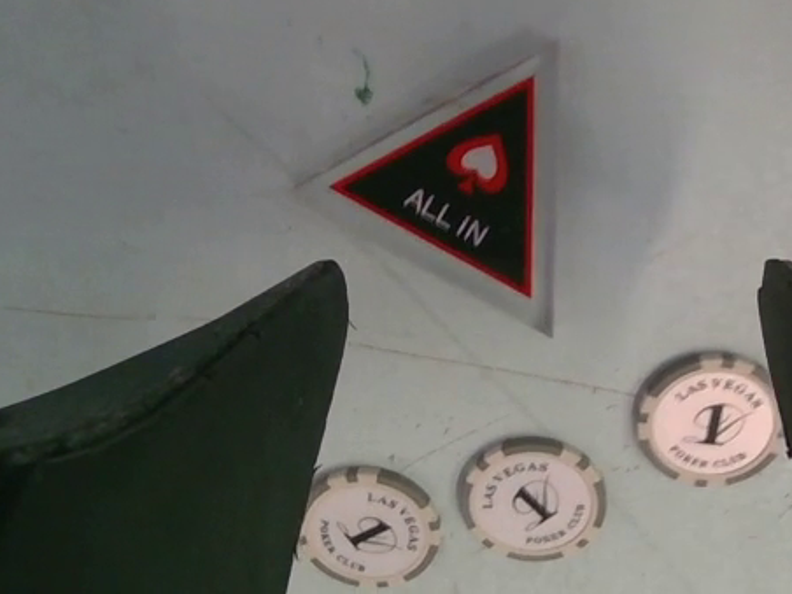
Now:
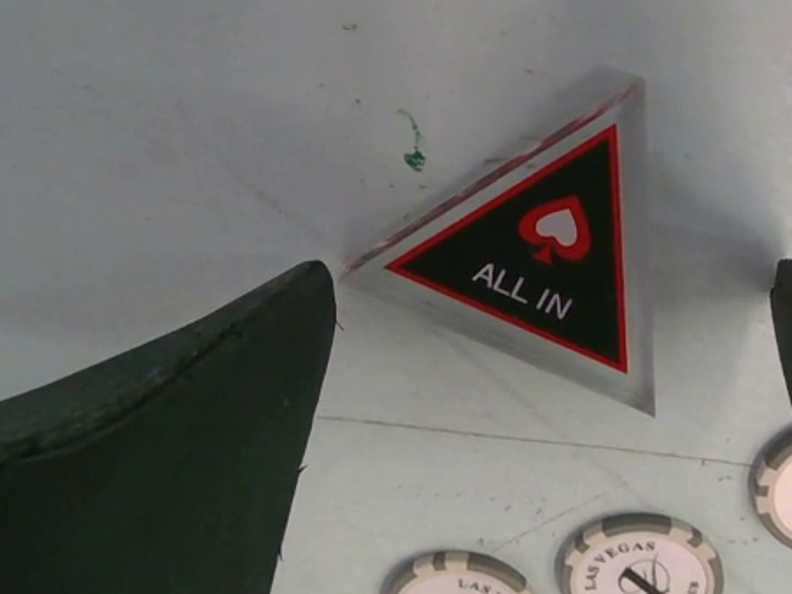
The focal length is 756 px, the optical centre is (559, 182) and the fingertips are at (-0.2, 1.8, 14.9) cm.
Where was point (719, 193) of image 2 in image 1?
[617, 143]
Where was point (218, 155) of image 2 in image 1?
[192, 76]
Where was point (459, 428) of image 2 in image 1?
[381, 344]
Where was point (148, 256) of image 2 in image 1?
[117, 165]
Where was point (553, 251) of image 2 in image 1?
[475, 183]
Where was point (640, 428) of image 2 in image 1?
[540, 353]
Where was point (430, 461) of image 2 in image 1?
[351, 375]
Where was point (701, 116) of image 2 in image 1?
[606, 76]
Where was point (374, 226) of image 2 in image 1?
[322, 150]
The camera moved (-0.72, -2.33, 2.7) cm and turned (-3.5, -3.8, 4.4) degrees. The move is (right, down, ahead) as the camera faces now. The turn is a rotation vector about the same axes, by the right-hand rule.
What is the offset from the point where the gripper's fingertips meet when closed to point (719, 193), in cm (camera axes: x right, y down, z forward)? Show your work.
In image 1: (617, 143)
Lens distortion: small
Corrected for the turn = (617, 143) rotated by (3.5, 3.8, -4.4) degrees = (663, 90)
Disparity in y = 90 - 193 = -103 px
Pixels from centre = 90 - 182 = -92 px
Depth = (focal length · move down - pixels from centre · move ahead) / disparity = (756 · (-2.33) - (-92) · 2.7) / (-103) = (-1761.48 - (-248.4)) / (-103) = -1513.08 / (-103) = 14.7 cm
Right of the camera = (x - centre x) · depth / focal length = (719 - 559) · 14.7 / 756 = 3.1 cm
Down from the camera = (y - centre y) · depth / focal length = (193 - 182) · 14.7 / 756 = 0.2 cm
From the fingertips = (right, down, depth) - fingertips = (3.1, 0.2, 14.7) - (-0.2, 1.8, 14.9) = (3.3, -1.6, -0.2) cm
Is that point where the fingertips would close? maybe
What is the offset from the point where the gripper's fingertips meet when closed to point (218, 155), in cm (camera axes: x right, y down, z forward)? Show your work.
In image 1: (192, 76)
Lens distortion: small
Corrected for the turn = (192, 76) rotated by (3.5, 3.8, -4.4) degrees = (240, 58)
Disparity in y = 58 - 155 = -97 px
Pixels from centre = 58 - 182 = -124 px
Depth = (focal length · move down - pixels from centre · move ahead) / disparity = (756 · (-2.33) - (-124) · 2.7) / (-97) = (-1761.48 - (-334.8)) / (-97) = -1426.68 / (-97) = 14.7 cm
Right of the camera = (x - centre x) · depth / focal length = (218 - 559) · 14.7 / 756 = -6.6 cm
Down from the camera = (y - centre y) · depth / focal length = (155 - 182) · 14.7 / 756 = -0.5 cm
From the fingertips = (right, down, depth) - fingertips = (-6.6, -0.5, 14.7) - (-0.2, 1.8, 14.9) = (-6.4, -2.3, -0.2) cm
Is that point where the fingertips would close? no
